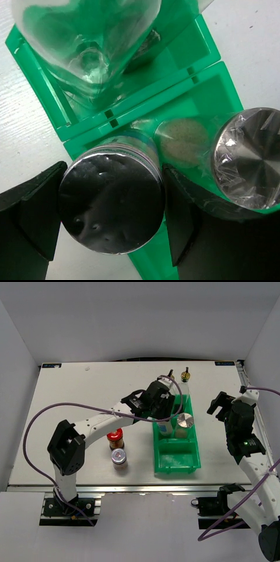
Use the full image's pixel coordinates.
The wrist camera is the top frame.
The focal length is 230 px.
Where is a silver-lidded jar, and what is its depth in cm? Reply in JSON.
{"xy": [111, 224], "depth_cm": 11.2}
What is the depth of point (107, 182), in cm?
11.1
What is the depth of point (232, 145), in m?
0.146
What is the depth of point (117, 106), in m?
0.209
